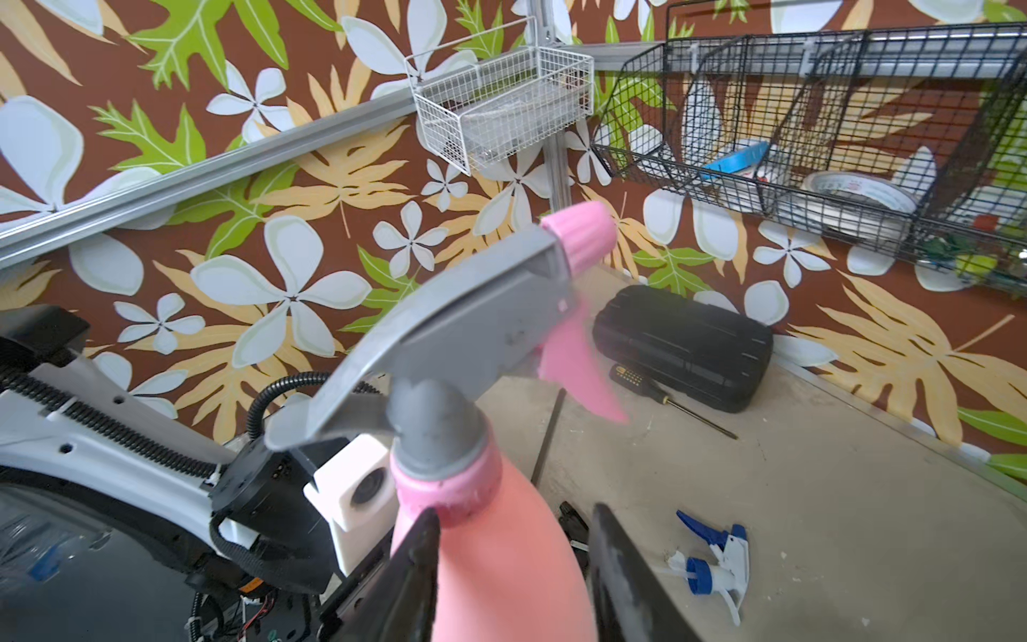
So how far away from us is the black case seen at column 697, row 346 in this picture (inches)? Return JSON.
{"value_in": 21.0}

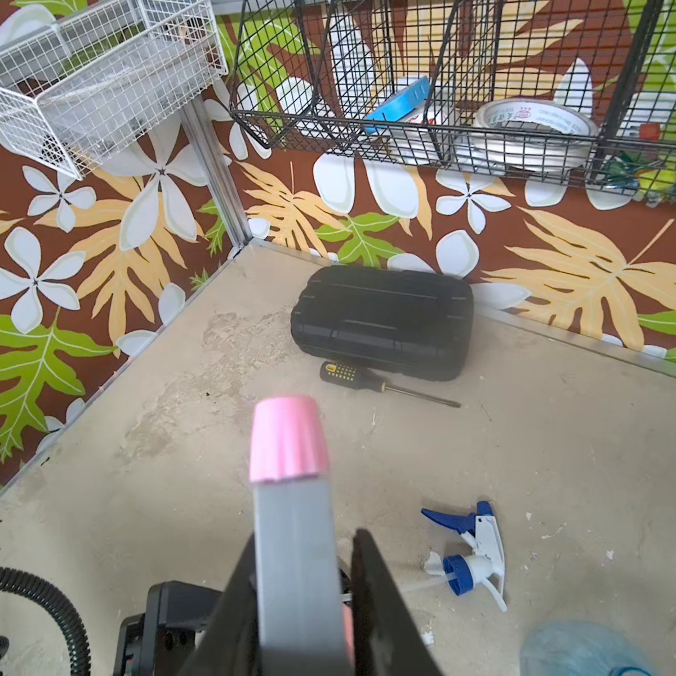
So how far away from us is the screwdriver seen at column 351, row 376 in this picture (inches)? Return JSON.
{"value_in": 20.8}

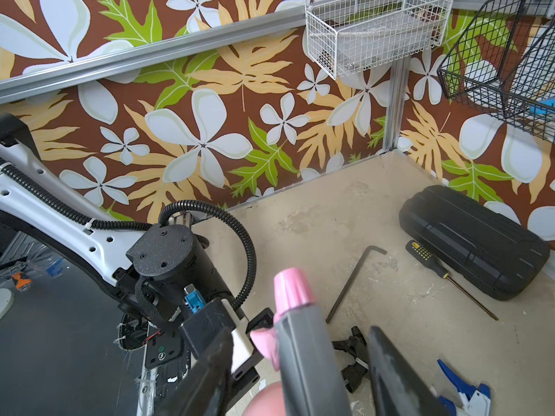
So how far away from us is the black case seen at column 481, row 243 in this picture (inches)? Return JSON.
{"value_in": 17.6}

